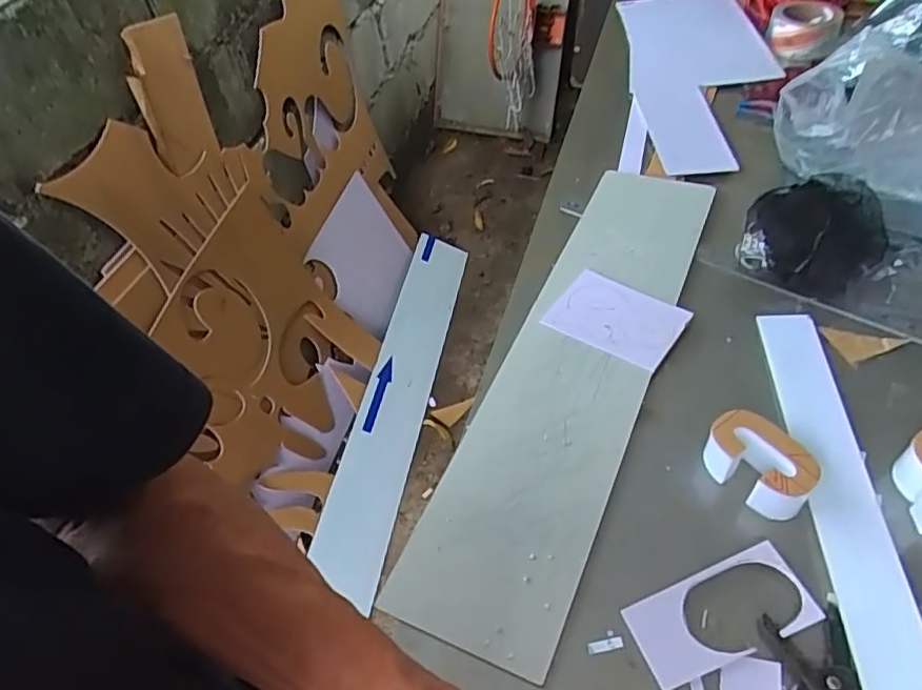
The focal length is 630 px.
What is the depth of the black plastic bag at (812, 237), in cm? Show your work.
Edge pixels: (738, 244), (889, 244)
Real size: about 16.3 cm
Size in the image = 889 - 738 = 151 px
Depth = focal length * real size / size in the image = 630 * 16.3 / 151 = 68.0 cm
